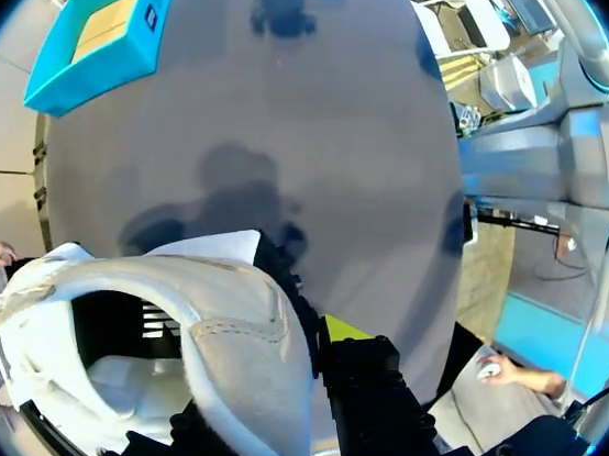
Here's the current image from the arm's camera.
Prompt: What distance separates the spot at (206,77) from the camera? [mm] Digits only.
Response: 328

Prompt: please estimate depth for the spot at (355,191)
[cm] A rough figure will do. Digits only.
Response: 41

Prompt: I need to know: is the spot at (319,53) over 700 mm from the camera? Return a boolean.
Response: False

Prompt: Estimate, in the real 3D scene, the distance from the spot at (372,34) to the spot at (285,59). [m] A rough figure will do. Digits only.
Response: 0.22

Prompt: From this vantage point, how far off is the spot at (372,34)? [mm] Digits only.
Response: 372

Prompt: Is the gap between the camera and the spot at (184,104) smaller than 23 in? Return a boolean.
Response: True

